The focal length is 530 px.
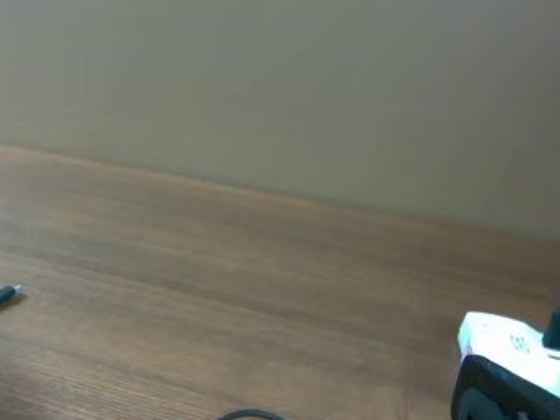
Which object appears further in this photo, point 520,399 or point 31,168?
point 31,168

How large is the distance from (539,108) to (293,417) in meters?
0.415

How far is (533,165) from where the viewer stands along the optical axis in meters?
0.599

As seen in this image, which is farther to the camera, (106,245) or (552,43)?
(552,43)

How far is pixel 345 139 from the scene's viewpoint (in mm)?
607

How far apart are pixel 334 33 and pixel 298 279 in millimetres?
261

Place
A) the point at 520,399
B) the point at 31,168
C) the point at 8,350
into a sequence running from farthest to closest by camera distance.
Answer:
the point at 31,168 → the point at 8,350 → the point at 520,399

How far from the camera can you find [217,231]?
533 mm

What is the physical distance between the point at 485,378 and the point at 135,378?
0.956ft

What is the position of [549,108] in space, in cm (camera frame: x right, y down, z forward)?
(26.8, -10.4, 57.2)

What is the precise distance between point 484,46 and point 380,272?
250 millimetres

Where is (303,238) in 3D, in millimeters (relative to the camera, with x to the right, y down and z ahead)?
(21, 29, 550)

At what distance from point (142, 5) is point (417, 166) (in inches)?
13.97

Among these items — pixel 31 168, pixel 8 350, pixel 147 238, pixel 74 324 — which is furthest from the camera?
pixel 31 168

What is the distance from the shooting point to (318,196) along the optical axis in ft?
2.101

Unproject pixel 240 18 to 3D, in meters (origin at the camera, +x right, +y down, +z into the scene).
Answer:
(-0.044, -0.206, 0.560)

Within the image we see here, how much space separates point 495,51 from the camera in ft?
1.813

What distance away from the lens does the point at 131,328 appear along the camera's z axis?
1.257 feet

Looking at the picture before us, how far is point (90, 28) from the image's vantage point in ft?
1.901

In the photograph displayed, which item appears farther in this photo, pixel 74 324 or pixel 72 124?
pixel 72 124

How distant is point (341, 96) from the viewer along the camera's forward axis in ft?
1.925

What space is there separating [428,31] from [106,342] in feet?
1.401

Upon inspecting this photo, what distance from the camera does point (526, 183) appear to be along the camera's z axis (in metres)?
0.608
